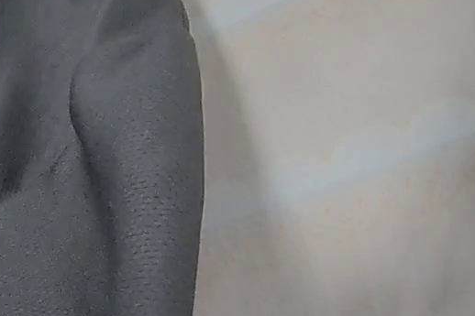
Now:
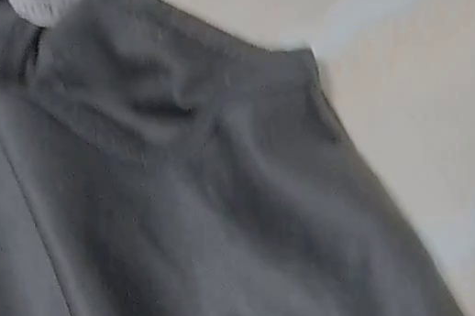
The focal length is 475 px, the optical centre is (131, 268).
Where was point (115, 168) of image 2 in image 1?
out of view
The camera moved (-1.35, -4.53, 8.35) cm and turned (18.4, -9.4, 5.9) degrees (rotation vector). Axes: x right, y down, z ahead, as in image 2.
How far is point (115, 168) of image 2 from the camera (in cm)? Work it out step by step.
Match in image 1: out of view, so can't triangulate
Depth ≈ 15.8 cm
